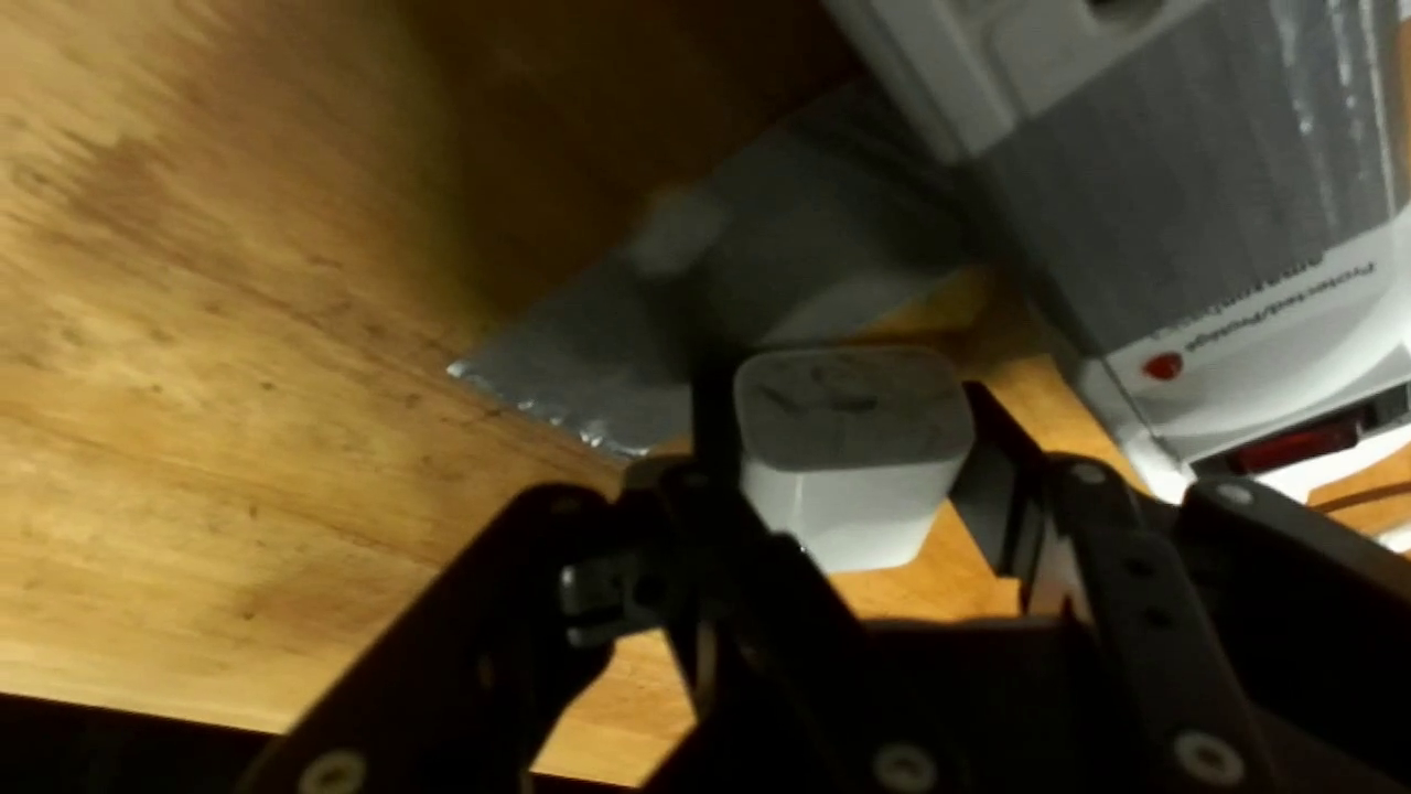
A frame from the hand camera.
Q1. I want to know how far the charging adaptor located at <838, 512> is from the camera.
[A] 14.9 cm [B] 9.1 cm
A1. [A] 14.9 cm

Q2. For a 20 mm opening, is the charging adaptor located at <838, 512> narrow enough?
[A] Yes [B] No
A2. [B] No

